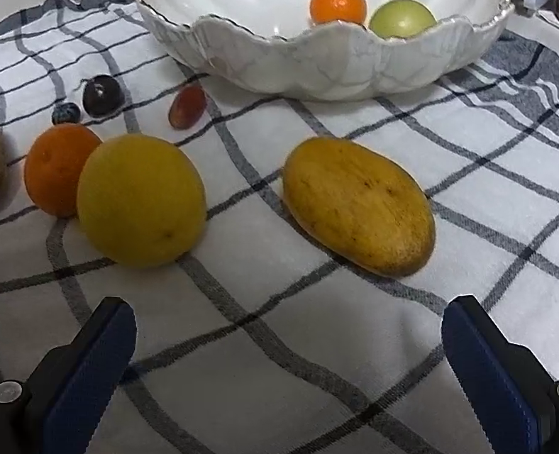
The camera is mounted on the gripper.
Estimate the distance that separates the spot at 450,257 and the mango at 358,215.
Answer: 5.4 centimeters
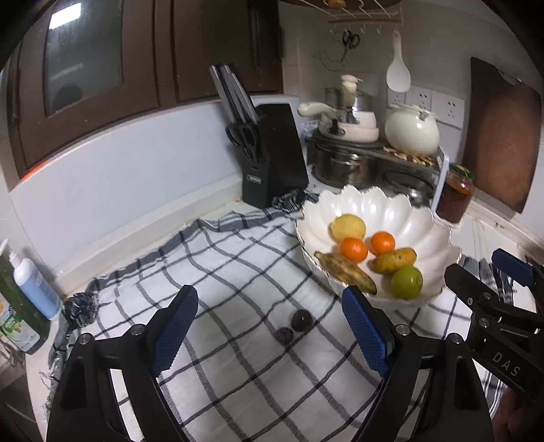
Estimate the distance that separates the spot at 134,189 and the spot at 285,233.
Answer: 32.0 centimeters
